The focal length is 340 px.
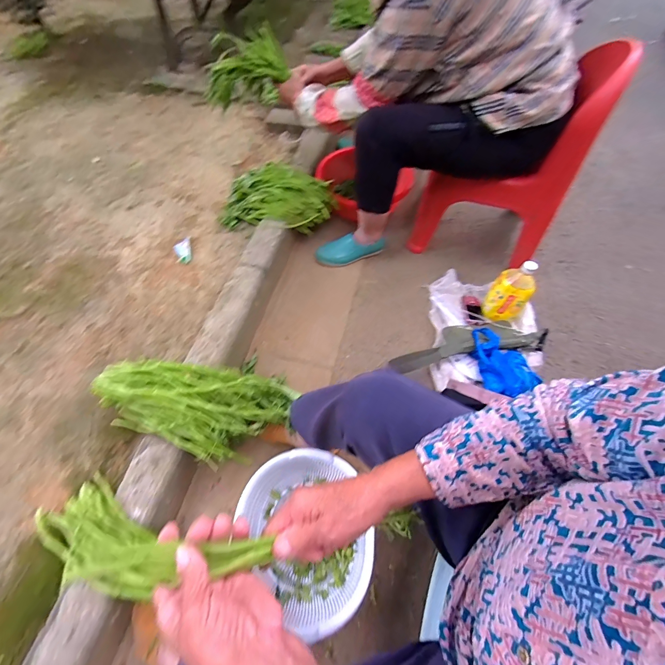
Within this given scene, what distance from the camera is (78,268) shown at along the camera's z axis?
105.7 cm

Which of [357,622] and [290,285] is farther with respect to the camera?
[290,285]

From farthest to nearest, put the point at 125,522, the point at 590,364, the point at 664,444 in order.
the point at 590,364 → the point at 125,522 → the point at 664,444

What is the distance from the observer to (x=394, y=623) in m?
0.68

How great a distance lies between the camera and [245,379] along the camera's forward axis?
0.77 metres

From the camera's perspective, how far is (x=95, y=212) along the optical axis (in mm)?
1233

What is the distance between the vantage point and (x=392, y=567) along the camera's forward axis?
72.8 cm

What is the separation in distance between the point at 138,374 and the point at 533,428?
0.76m

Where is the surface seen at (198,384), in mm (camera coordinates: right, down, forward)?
(-296, 116, 750)

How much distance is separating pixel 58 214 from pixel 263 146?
0.84m

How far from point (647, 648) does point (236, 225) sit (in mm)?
1254

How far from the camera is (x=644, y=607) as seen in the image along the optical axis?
0.18 metres

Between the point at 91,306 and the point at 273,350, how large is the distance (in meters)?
0.55

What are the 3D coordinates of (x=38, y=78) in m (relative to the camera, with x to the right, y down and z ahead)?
(-1.547, -1.335, 1.783)

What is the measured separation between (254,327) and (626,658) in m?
0.96

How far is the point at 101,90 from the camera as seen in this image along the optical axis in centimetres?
183.0

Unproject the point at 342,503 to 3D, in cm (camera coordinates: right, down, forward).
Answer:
(0.9, 15.6, 30.8)

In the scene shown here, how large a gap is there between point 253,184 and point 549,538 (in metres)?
1.19

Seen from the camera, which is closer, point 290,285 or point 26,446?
point 26,446

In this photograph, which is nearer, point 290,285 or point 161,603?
point 161,603

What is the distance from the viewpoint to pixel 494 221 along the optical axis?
131.6cm

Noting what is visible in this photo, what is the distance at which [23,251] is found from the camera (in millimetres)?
1111

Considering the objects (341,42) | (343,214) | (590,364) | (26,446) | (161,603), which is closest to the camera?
(161,603)
